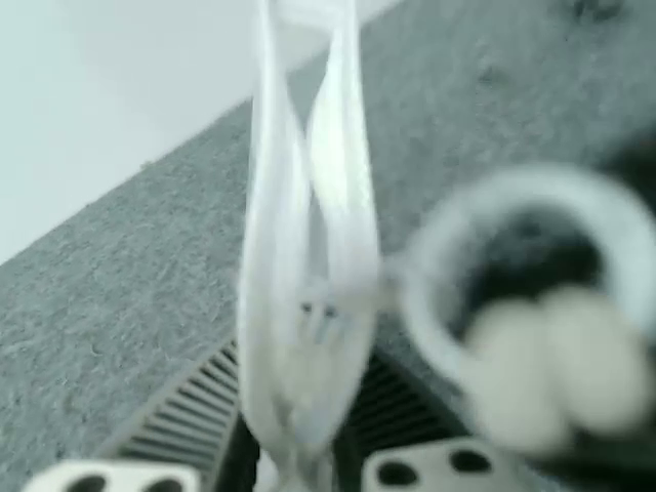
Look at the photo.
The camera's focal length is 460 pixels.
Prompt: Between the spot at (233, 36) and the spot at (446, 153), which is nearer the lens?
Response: The spot at (446, 153).

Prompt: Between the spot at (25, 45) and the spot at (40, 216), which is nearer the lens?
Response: The spot at (25, 45).

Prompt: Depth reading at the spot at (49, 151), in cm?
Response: About 38.5 centimetres.

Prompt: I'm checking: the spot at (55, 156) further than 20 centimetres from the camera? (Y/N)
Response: Y.

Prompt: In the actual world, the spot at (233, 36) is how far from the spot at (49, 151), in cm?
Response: About 19.1 centimetres.

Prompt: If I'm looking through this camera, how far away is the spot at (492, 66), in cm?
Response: About 38.2 centimetres.

